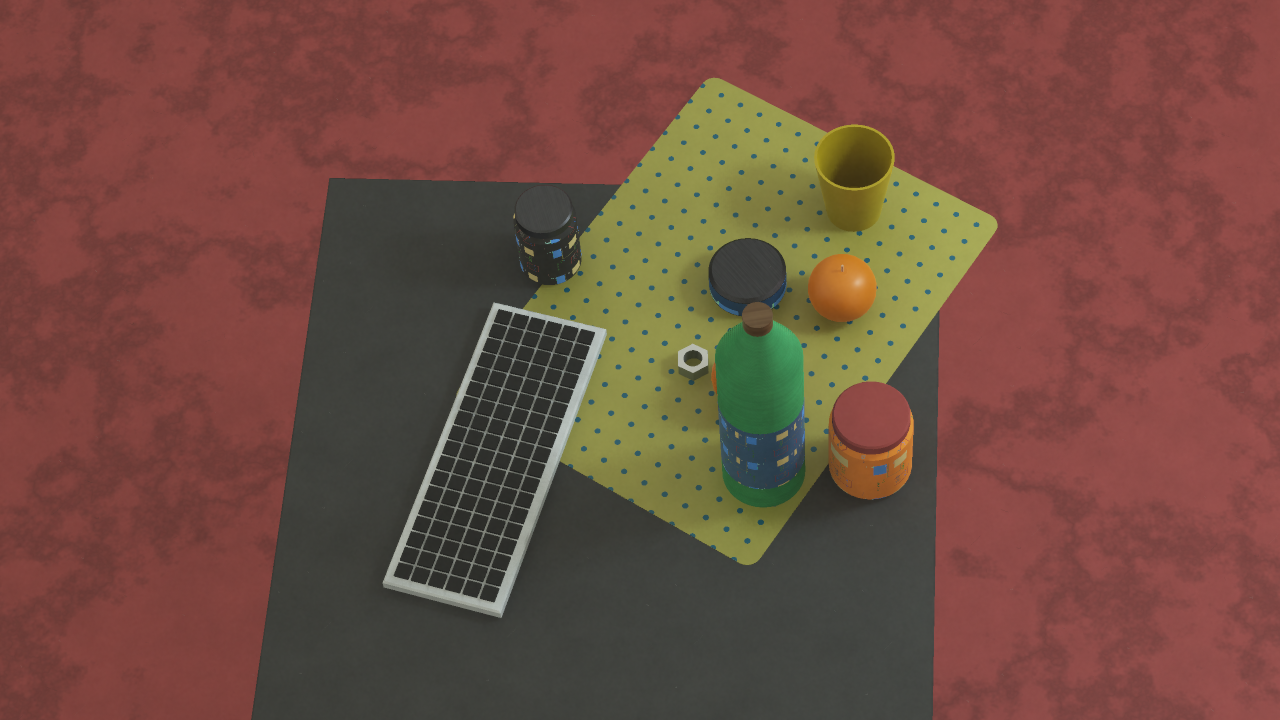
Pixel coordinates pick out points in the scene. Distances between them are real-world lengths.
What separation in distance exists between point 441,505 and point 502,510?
0.07 m

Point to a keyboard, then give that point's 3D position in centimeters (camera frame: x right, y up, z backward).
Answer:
(495, 460), at (-15.3, -10.7, -317.5)

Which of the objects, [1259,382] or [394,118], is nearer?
[1259,382]

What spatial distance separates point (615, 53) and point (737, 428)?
5.403 feet

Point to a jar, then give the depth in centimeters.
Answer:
[547,235], 322.0 centimeters

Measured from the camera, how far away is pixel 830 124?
14.697 feet

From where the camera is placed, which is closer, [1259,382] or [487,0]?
[1259,382]

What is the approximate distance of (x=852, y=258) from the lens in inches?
127.08

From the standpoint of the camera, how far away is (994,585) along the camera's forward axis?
13.345ft

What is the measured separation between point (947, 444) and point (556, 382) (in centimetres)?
109.9

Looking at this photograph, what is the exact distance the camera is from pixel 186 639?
13.427ft

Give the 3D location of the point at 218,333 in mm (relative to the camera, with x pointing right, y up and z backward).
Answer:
(-612, 38, -4347)

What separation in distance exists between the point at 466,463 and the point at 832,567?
0.40 metres

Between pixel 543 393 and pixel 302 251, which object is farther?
pixel 302 251

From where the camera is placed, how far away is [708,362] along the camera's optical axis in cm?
324.3

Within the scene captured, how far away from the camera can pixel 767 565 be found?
3.11 m

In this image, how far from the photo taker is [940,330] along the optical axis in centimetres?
428.2

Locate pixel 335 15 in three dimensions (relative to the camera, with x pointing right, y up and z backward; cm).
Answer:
(-47.2, 53.4, -463.8)

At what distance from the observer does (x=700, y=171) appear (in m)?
3.37
